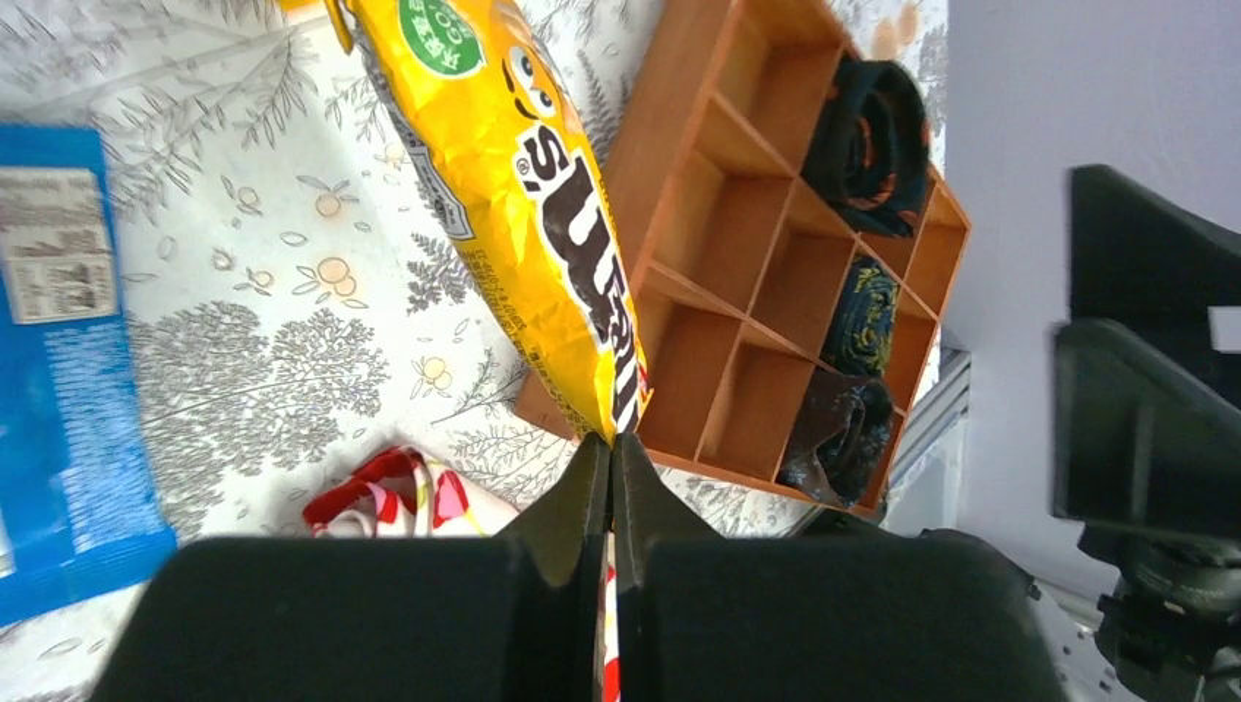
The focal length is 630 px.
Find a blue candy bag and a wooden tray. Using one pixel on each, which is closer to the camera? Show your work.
Blue candy bag: at (88, 540), depth ≈ 19.7 cm
Wooden tray: at (738, 247), depth ≈ 35.7 cm
Comparison: 19.7 < 35.7
Closer to the camera: blue candy bag
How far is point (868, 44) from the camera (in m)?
0.452
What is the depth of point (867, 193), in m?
0.387
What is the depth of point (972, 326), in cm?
71.1
